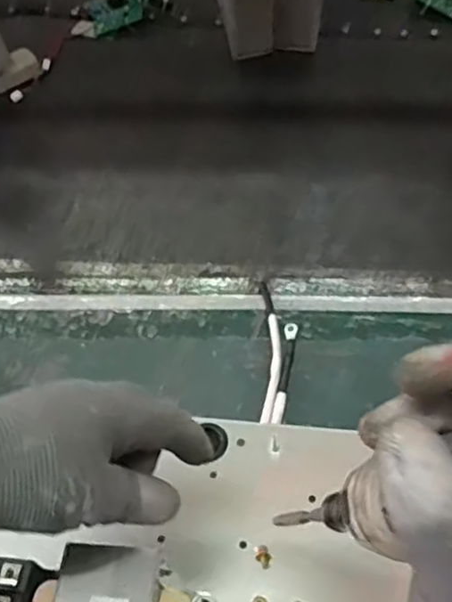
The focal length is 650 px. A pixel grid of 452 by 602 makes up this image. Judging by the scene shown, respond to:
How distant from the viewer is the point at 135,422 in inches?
12.44

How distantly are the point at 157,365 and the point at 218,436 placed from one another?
0.201m

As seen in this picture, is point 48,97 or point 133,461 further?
point 48,97

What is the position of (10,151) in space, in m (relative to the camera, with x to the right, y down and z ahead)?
(-0.270, -0.187, 0.825)

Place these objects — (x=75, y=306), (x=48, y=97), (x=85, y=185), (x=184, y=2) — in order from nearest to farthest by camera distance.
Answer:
(x=75, y=306) < (x=85, y=185) < (x=48, y=97) < (x=184, y=2)

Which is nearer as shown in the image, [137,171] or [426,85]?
[137,171]

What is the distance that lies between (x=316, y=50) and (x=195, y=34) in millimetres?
183

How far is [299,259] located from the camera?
718mm

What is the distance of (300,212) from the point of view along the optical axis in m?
0.754

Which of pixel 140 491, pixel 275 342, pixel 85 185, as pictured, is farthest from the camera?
pixel 85 185

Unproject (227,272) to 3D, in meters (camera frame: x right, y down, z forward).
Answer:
(0.002, -0.030, 0.712)

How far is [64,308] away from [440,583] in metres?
0.566

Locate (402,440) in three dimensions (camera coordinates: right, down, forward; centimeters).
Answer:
(5.3, 4.2, 19.2)

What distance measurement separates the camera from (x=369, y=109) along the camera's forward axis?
896 mm

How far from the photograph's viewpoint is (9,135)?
84.9 centimetres

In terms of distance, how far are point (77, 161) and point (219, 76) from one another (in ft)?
0.831

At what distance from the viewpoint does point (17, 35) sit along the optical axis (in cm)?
96.0

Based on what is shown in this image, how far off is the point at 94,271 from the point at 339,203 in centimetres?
29.0

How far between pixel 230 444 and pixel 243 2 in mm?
648

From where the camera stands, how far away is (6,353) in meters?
0.662

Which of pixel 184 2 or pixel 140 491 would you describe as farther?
pixel 184 2

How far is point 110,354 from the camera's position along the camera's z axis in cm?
65.1

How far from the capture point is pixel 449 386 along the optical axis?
211 mm
